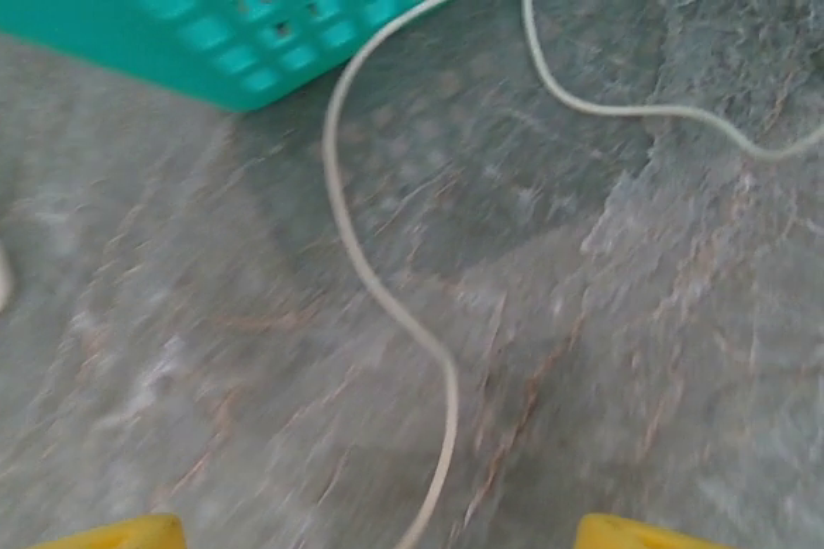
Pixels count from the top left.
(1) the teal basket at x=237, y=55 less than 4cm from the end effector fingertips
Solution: no
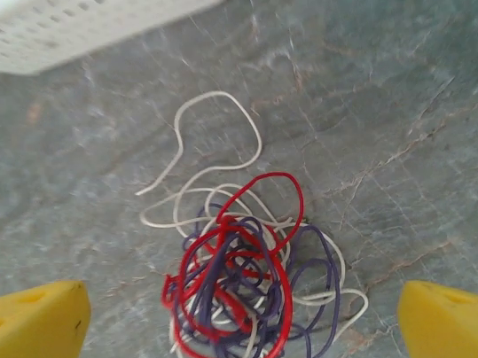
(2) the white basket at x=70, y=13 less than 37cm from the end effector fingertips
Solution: yes
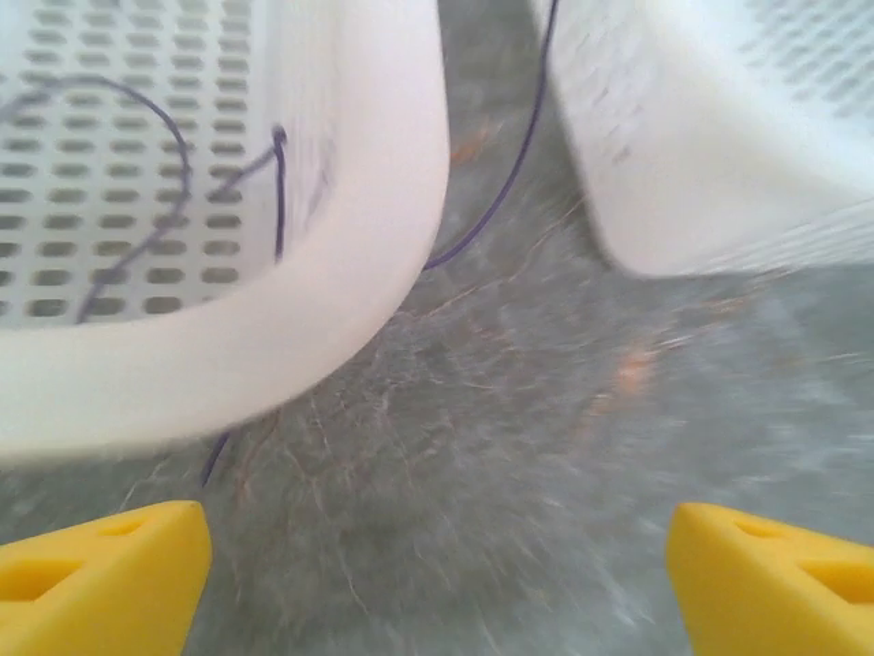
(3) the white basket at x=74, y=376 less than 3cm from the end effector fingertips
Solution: no
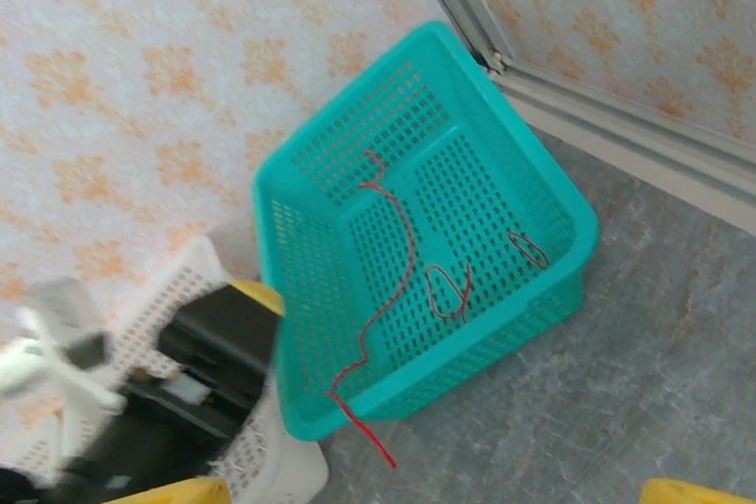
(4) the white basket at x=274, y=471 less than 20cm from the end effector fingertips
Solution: no
